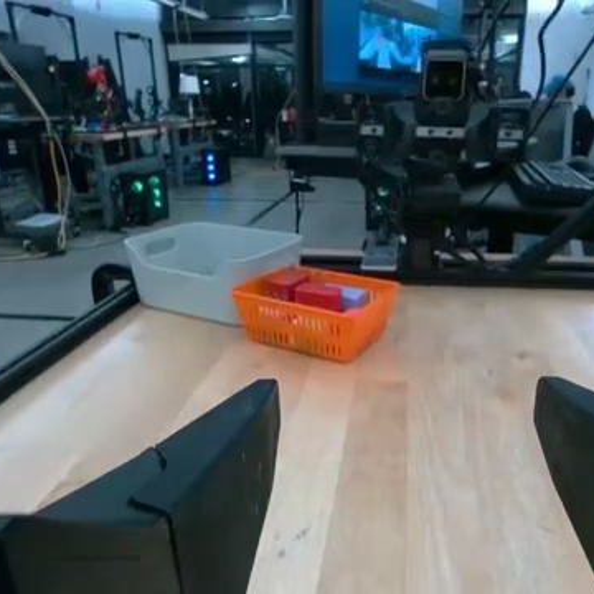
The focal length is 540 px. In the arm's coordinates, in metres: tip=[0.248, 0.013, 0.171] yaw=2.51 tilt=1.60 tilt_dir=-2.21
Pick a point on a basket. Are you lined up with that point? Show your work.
Basket: at (330, 335)
Going straight down, the gripper lands: below the picture
Offset right in the picture ≈ -0.035 m
Offset up in the picture ≈ 0.385 m
Picture right, in the arm's axes = (cos(yaw), sin(yaw)) = (cos(2.51), sin(2.51)) = (-0.807, 0.590)
Picture up, in the arm's axes = (-sin(yaw), cos(yaw)) = (-0.590, -0.807)
Move = offset right × picture right + offset up × picture up = -0.035 × (-0.807, 0.590) + 0.385 × (-0.590, -0.807) = (-0.199, -0.331) m
Target = tip + move = (0.248, 0.013) + (-0.199, -0.331) = (0.049, -0.318) m
Distance to move = √((-0.199)² + (-0.331)²) = 0.386 m
Lined up (within 0.02 m)? 0.386 ≥ 0.02, so no
